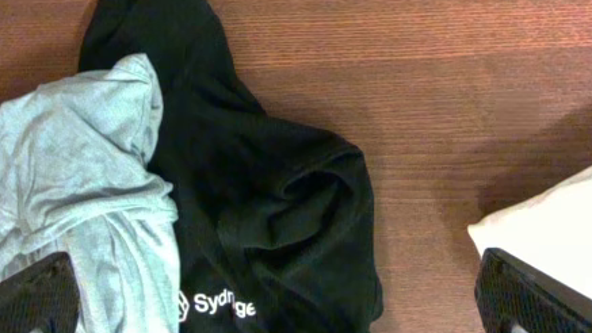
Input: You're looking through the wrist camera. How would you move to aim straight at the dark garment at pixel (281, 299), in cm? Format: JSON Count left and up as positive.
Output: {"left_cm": -0.1, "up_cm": -16.3}
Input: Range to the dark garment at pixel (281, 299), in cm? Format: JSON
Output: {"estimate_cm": 29.0}
